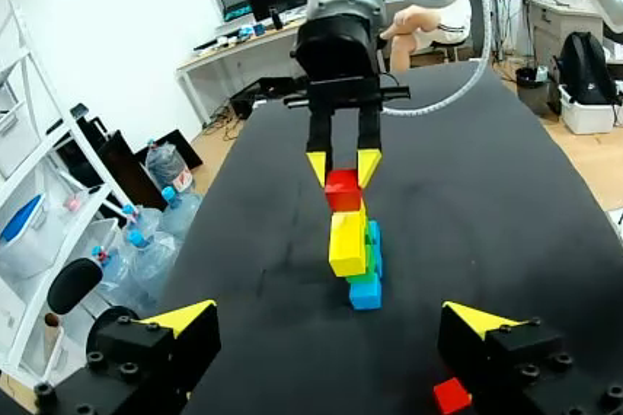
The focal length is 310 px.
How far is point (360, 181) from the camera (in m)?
0.294
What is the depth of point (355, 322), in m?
0.324
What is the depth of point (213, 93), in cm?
314.9
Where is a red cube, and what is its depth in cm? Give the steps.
Pixel: (344, 194)
Edges: (343, 169), (343, 210)
Size in pixels = 210 - 169 = 41 px
Actual size ≈ 4.1 cm
Depth = focal length × actual size / size in pixels = 310 × 4.1 / 41 = 31.0 cm
